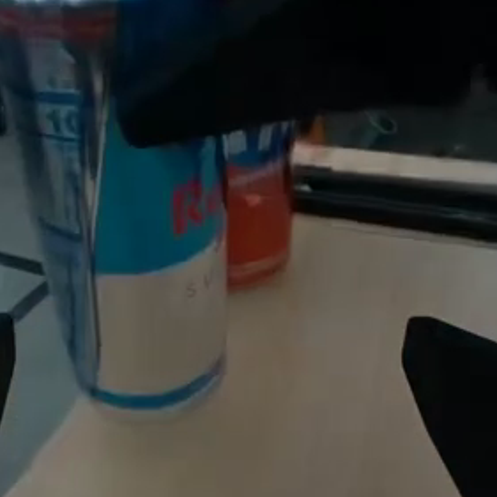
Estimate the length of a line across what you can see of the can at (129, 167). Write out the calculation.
True size ~ 4.8 cm
Edges: (23, 167), (223, 167)
Apparent size = 223 - 23 = 200 px
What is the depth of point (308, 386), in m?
0.212
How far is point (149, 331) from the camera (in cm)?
15.0
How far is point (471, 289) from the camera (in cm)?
48.5
